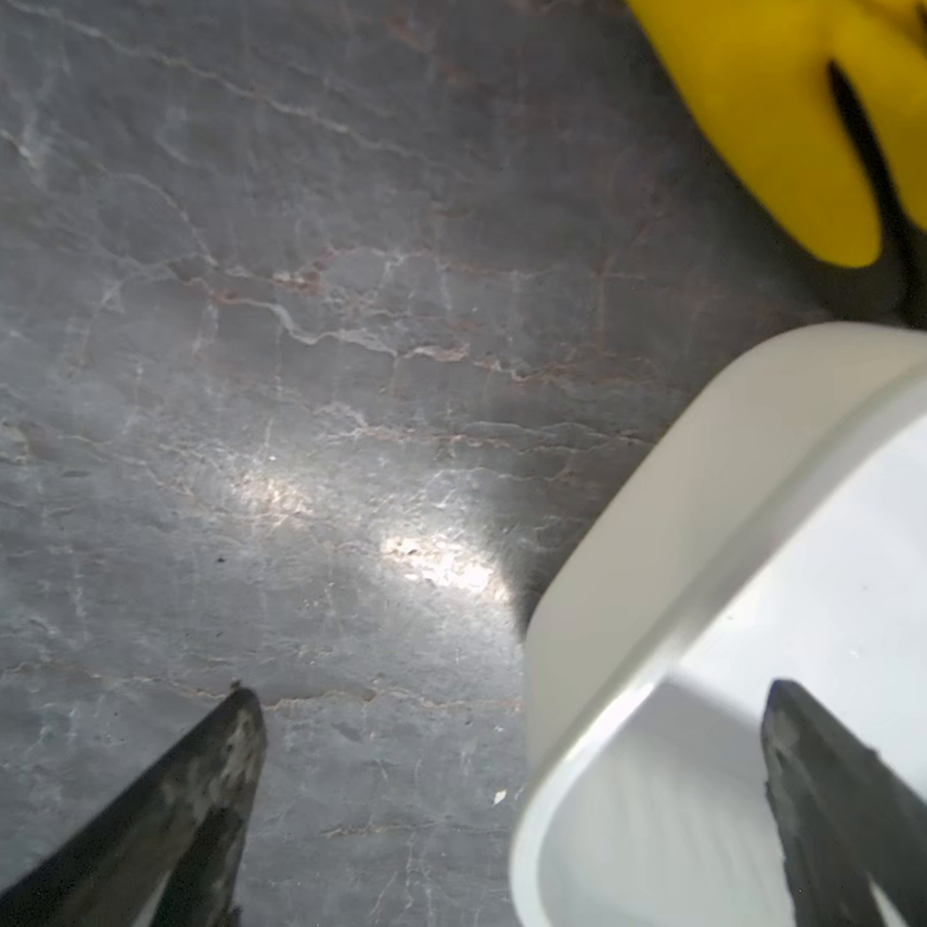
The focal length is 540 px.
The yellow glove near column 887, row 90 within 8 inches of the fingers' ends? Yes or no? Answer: Yes.
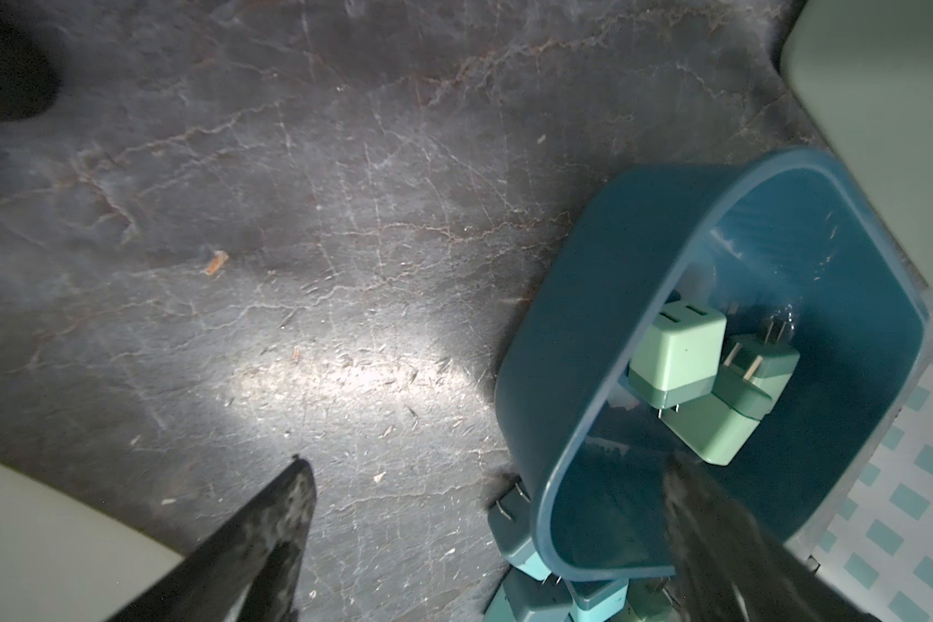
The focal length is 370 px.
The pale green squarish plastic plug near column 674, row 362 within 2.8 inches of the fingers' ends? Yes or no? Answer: No.
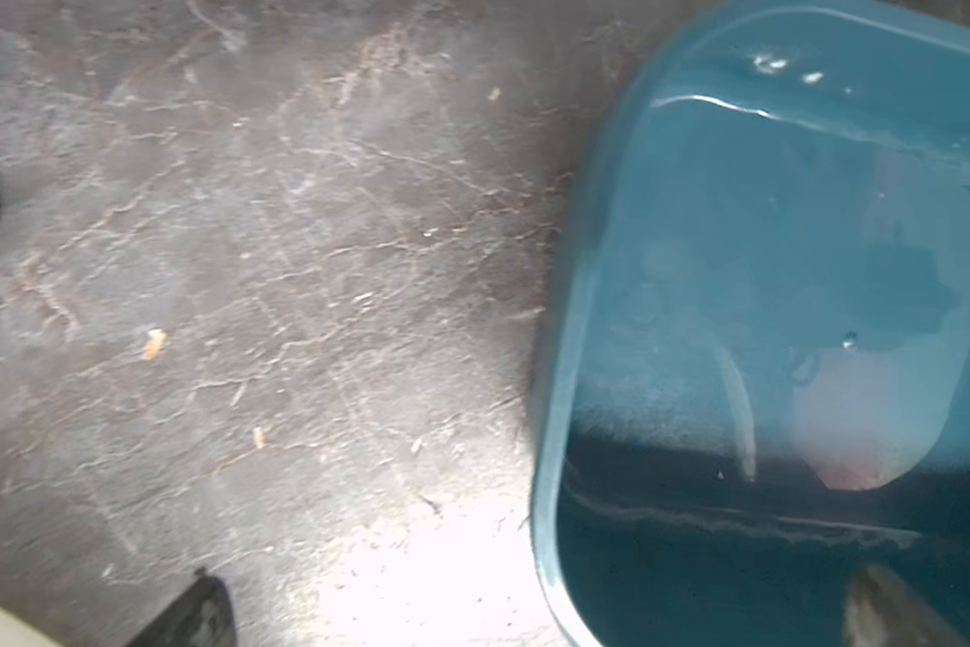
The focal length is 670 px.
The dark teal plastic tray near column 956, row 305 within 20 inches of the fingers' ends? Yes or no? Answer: Yes.
